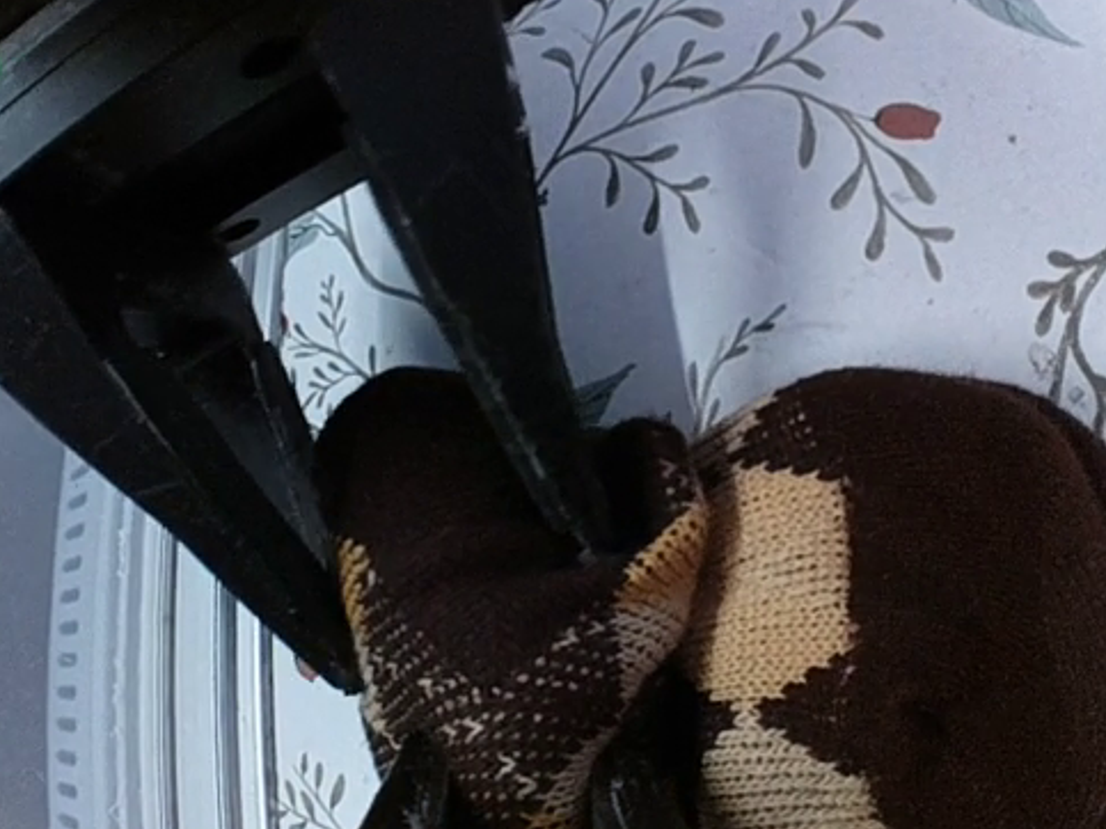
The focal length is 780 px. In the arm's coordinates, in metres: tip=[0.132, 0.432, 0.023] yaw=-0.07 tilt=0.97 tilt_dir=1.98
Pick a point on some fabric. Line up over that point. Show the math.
Fabric: at (901, 575)
Spot straight below the gripper: (524, 762)
Error right in the image ≈ 0.049 m
Error up in the image ≈ 0.019 m
Image right, in the arm's axes = (cos(yaw), sin(yaw)) = (cos(-0.07), sin(-0.07)) = (0.998, -0.070)
Image up, in the arm's axes = (-sin(yaw), cos(yaw)) = (0.070, 0.998)
Move = error right × image right + error up × image up = 0.049 × (0.998, -0.070) + 0.019 × (0.070, 0.998) = (0.050, 0.016) m
Goal = tip + move = (0.132, 0.432) + (0.050, 0.016) = (0.182, 0.448) m
Length of the move = √(0.050² + 0.016²) = 0.052 m
Lined up before moving (within 0.02 m)? 0.052 ≥ 0.02, so no
